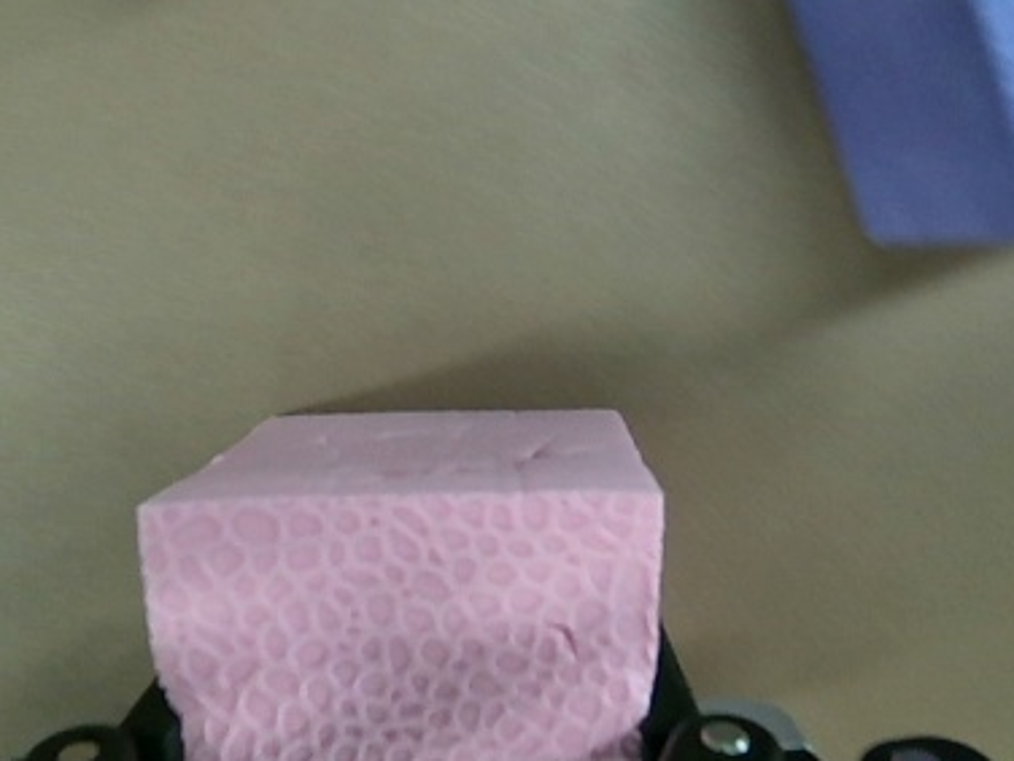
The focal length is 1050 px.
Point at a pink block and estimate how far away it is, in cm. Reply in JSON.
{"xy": [405, 605], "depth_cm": 12.0}
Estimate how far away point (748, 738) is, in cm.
11.3
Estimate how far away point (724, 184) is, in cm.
17.7
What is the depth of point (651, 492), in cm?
12.0
